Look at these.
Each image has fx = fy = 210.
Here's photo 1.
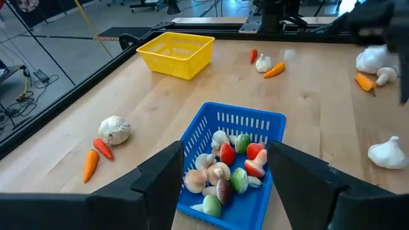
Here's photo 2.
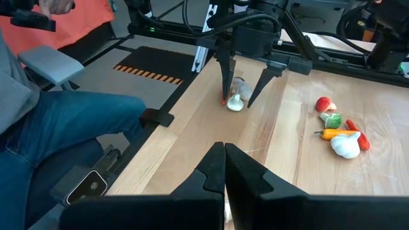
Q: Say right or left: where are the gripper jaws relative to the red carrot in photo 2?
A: left
